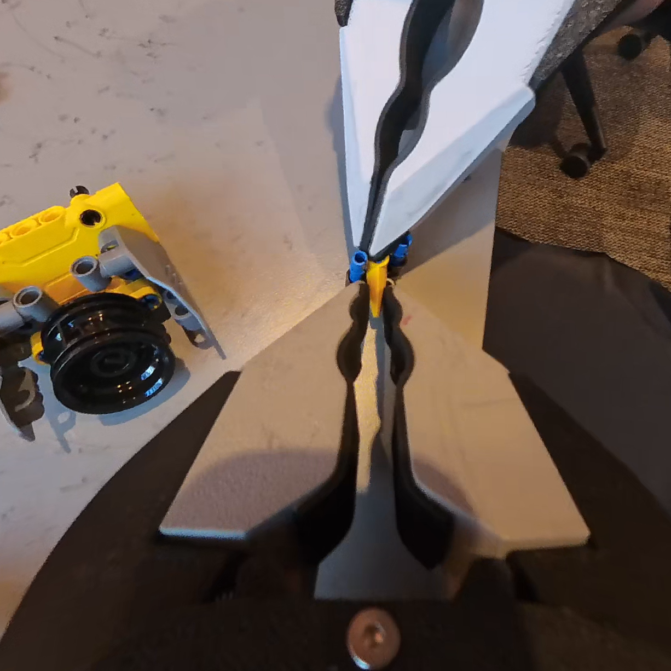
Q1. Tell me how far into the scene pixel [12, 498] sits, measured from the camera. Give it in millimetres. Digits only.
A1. 145

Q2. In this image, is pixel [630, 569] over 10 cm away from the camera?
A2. No

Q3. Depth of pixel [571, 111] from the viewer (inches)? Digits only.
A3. 38.2

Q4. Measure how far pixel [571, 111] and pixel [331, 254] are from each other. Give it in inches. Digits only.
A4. 43.0

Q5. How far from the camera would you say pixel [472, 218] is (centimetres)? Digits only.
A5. 17.1

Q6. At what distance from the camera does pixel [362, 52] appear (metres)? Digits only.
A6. 0.126

